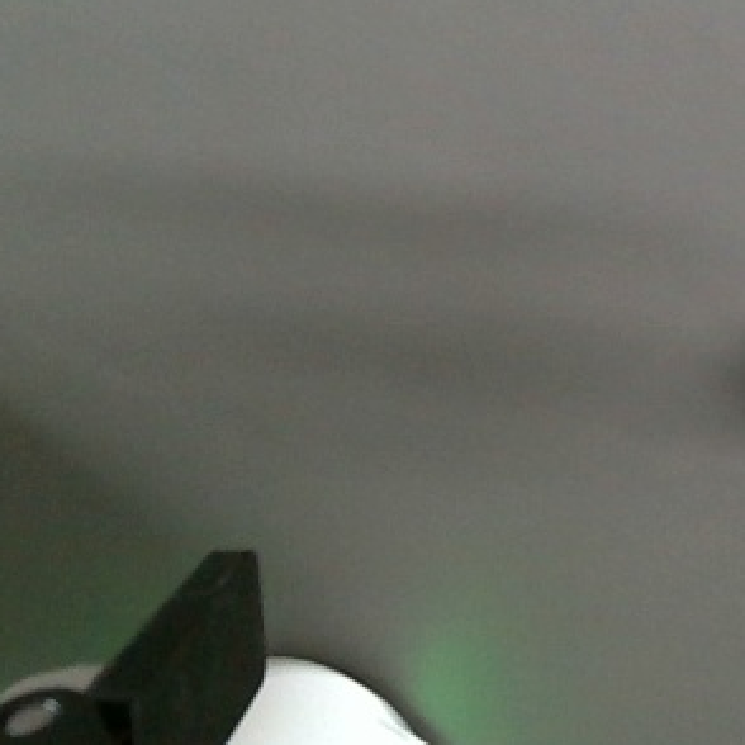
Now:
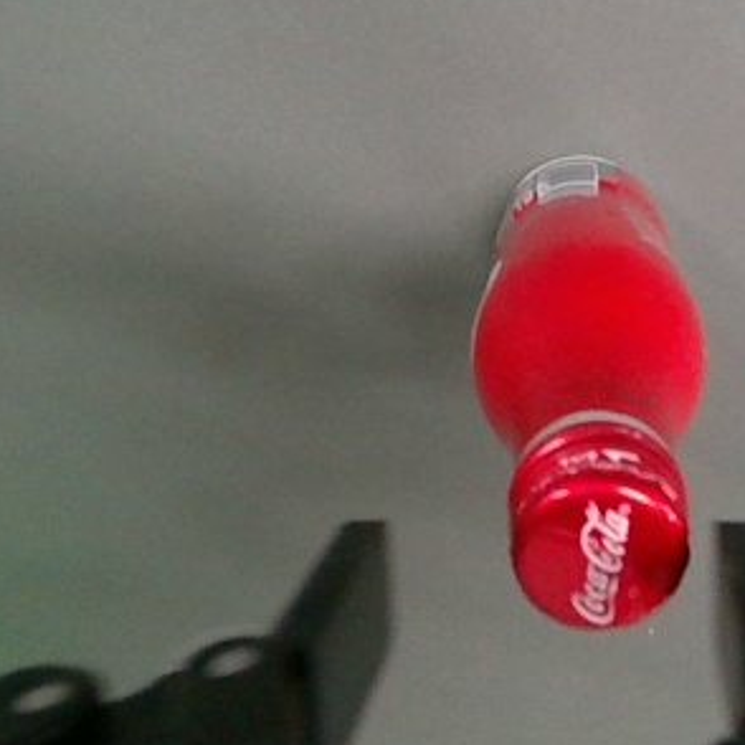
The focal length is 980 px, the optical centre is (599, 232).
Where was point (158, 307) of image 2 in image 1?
[582, 418]
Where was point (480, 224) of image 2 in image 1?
[742, 340]
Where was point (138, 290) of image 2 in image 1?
[570, 411]
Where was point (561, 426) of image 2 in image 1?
out of view
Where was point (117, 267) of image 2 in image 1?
[557, 402]
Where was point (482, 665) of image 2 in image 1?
out of view
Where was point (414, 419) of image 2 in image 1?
[727, 447]
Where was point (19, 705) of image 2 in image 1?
on the gripper
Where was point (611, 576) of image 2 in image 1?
out of view
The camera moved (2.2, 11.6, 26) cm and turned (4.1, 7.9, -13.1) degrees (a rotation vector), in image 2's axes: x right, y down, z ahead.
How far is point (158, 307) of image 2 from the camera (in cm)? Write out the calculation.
Match in image 1: (582, 418)
Lens distortion: small
Corrected for the turn = (582, 418) rotated by (-4.1, -7.9, 13.1) degrees = (394, 470)
Parallax in x = 394 - 158 = 236 px
Pixels from centre = 394 - 599 = -205 px
Depth = (focal length * move right - pixels from centre * move ahead) / parallax = (980 * 2.2 - (-205) * 26) / 236 = (2156 - (-5330)) / 236 = 7486 / 236 = 31.7 cm
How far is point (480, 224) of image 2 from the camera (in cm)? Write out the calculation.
Match in image 1: (742, 340)
Lens distortion: small
Corrected for the turn = (742, 340) rotated by (-4.1, -7.9, 13.1) degrees = (572, 424)
Parallax in y = 424 - 224 = 200 px
Pixels from centre = 424 - 232 = 192 px
Depth = (focal length * move down - pixels from centre * move ahead) / parallax = (980 * 11.6 - 192 * 26) / 200 = (11368 - 4992) / 200 = 6376 / 200 = 31.9 cm
